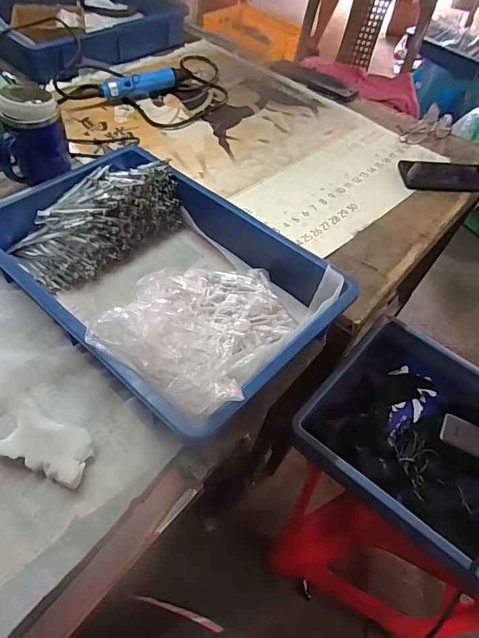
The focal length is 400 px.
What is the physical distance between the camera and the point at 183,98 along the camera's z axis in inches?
35.71

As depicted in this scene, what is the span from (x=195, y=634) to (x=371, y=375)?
0.461 metres

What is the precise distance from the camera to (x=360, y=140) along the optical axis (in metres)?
0.859

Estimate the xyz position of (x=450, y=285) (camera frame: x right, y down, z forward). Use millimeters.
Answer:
(681, -97, 1384)

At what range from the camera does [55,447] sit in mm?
374

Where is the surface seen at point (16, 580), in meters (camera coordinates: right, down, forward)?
(-0.193, 0.227, 0.310)

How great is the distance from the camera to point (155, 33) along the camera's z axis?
3.219 ft

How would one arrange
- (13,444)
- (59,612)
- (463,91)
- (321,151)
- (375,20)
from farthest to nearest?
(463,91), (375,20), (321,151), (13,444), (59,612)

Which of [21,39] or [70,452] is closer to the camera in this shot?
[70,452]

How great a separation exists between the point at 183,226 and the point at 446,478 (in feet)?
1.767

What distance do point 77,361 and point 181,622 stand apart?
30.9 cm

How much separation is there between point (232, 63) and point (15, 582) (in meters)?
1.077

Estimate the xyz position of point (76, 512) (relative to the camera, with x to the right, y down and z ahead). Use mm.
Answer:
(-158, 188, 359)

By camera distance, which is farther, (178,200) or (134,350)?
(178,200)

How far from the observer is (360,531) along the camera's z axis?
617 millimetres

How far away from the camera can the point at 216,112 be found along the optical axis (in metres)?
0.881

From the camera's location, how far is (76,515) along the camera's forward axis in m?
0.356

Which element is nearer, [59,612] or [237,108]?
[59,612]

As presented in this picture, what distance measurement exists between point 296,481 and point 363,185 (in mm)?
716

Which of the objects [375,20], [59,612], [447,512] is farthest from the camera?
[375,20]

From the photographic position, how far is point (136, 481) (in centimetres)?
38.9

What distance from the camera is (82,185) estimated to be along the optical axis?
591 millimetres

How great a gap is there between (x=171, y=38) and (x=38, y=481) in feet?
3.382
